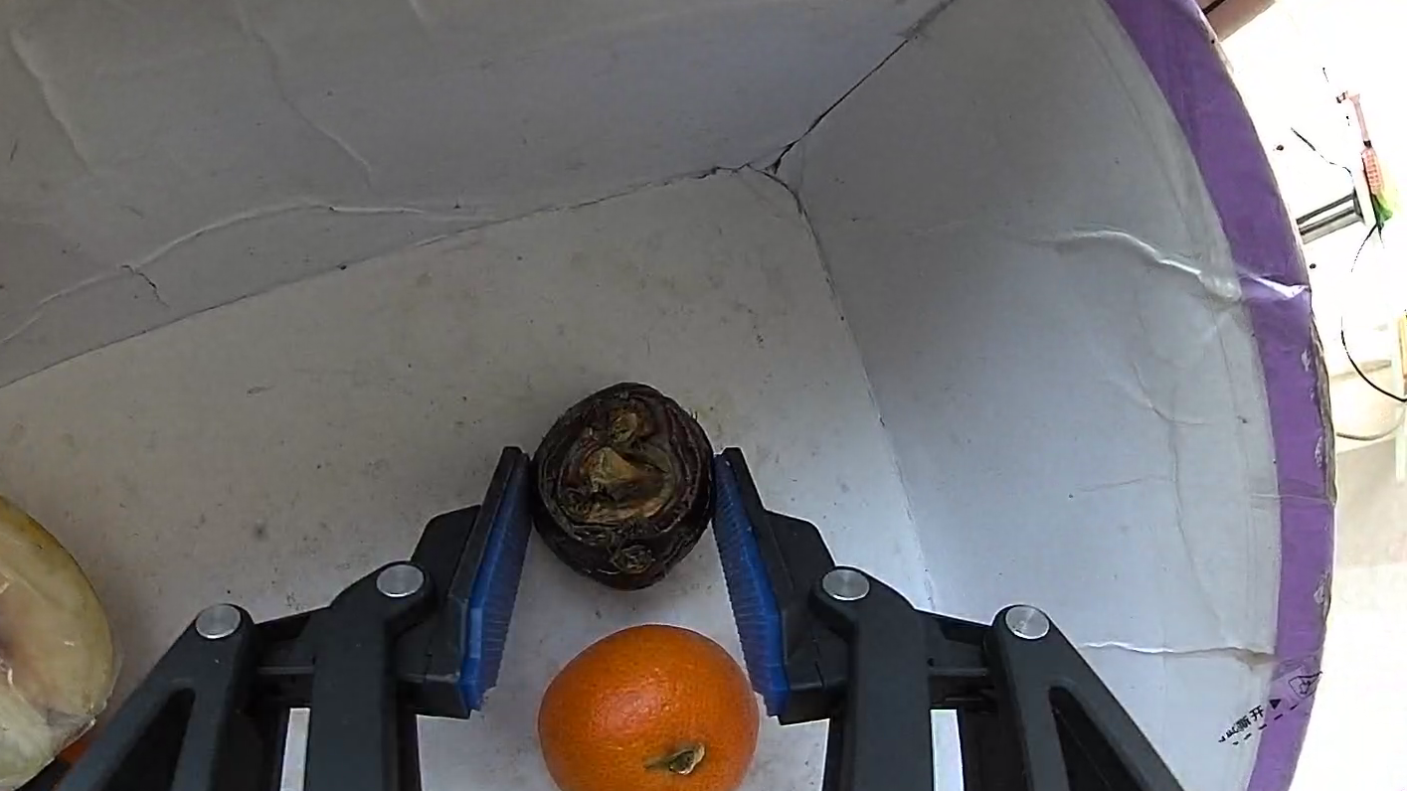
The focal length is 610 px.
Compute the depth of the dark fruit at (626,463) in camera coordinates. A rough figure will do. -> 11cm
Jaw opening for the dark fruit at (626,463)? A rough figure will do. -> 3cm
